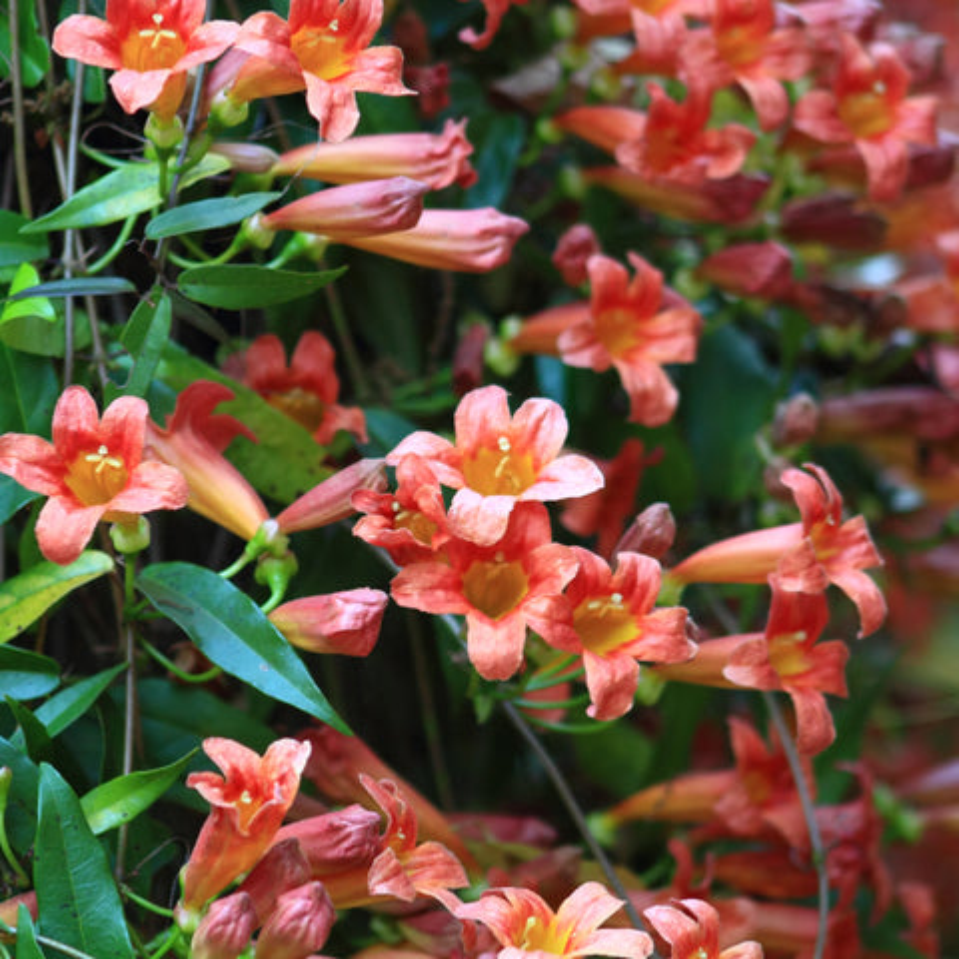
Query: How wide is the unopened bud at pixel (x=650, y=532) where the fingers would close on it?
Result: Approximately 0.4 inches.
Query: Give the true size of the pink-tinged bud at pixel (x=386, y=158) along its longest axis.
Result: Approximately 1.7 inches.
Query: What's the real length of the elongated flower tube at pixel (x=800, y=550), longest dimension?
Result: Approximately 1.8 inches.
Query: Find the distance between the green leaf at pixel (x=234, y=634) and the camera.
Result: Approximately 14.9 inches.
